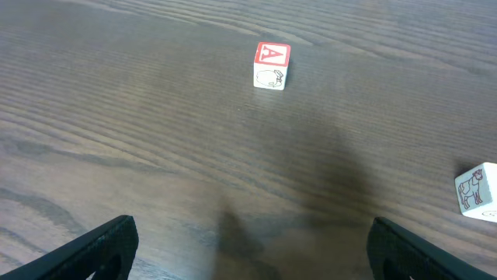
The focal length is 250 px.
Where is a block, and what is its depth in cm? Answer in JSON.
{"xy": [272, 61], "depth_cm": 22.4}
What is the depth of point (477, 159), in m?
0.206
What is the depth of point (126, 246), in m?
0.088
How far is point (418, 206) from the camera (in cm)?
18.7
